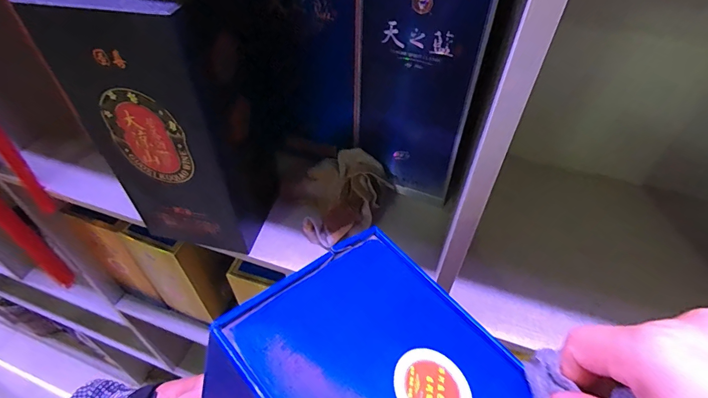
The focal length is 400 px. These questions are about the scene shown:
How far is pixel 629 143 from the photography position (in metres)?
0.537

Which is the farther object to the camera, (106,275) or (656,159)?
(106,275)

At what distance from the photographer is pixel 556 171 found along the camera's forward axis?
0.583m

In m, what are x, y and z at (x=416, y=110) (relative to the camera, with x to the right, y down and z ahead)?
(0.079, -0.113, 0.517)

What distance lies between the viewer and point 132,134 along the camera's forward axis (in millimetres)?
377

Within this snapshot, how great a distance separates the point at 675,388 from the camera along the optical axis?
0.487 ft

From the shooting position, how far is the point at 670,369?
5.96 inches

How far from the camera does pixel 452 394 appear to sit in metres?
0.200

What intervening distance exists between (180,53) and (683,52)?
0.528 m

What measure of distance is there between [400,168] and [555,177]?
0.728 feet

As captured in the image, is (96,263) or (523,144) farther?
(96,263)

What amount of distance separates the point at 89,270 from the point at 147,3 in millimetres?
759

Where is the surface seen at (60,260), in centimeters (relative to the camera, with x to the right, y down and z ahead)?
(-61.5, 12.8, 80.9)

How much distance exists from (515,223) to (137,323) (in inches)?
36.67

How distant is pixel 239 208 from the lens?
471 mm

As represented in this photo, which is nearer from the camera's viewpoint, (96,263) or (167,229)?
(167,229)

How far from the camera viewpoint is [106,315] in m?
1.028

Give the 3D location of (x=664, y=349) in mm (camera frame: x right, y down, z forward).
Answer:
(114, 55, 156)

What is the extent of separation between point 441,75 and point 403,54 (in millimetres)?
90

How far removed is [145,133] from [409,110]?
30.9cm

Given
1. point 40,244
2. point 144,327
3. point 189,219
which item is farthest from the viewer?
point 144,327

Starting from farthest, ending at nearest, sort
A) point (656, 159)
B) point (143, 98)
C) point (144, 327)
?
1. point (144, 327)
2. point (656, 159)
3. point (143, 98)

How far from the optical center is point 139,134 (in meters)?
0.373
